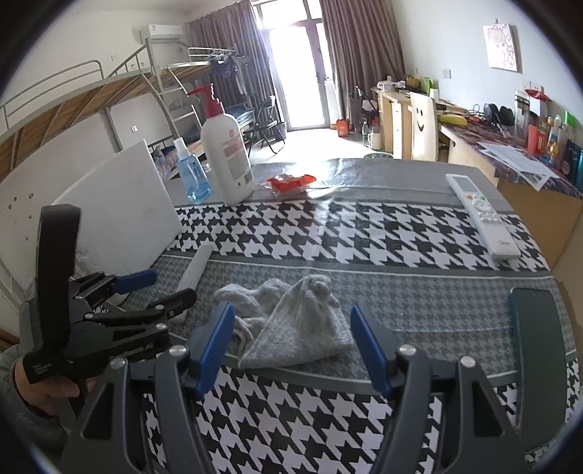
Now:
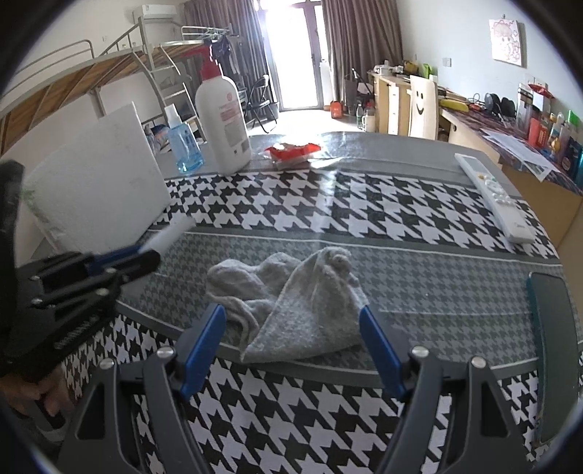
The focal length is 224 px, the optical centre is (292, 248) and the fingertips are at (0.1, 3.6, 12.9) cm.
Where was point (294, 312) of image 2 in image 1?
[281, 328]
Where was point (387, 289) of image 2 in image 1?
[365, 309]
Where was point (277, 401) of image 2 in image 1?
[266, 400]
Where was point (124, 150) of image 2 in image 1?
[137, 184]
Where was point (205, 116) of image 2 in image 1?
[210, 151]
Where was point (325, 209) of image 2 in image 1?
[317, 238]
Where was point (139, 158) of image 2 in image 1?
[151, 190]
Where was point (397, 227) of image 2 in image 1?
[380, 252]
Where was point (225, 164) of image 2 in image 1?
[230, 195]
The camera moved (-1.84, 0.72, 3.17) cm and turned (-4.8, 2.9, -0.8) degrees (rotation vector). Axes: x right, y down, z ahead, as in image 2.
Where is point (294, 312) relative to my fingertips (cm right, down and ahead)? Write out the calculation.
Same point in image 1: (281, 328)
Lens distortion: small
Corrected for the turn = (281, 328) rotated by (4.8, -2.9, 0.8) degrees = (269, 307)
Disparity in x = 269 - 294 = -25 px
Pixels from centre = 269 - 292 = -23 px
Depth = (focal length * move right - pixels from centre * move ahead) / disparity = (224 * (-1.84) - (-23) * 3.17) / (-25) = (-412.16 - (-72.91)) / (-25) = -339.25 / (-25) = 13.6 cm
Right of the camera = (x - centre x) * depth / focal length = (294 - 292) * 13.6 / 224 = 0.1 cm
Down from the camera = (y - centre y) * depth / focal length = (312 - 248) * 13.6 / 224 = 3.9 cm
Offset = (right, down, depth) - fingertips = (0.1, 3.9, 13.6) - (0.1, 3.6, 12.9) = (0.0, 0.3, 0.7) cm
Between the fingers? maybe
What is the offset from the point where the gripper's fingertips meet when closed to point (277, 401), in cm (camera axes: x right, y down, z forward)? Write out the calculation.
Same point in image 1: (266, 400)
Lens distortion: too large to triangulate
Estimated depth: about 11.3 cm
Right of the camera: about -0.9 cm
Down from the camera: about 9.3 cm
Offset = (right, down, depth) - fingertips = (-0.9, 9.3, 11.3) - (0.1, 3.6, 12.9) = (-1.0, 5.7, -1.6) cm
Between the fingers? no
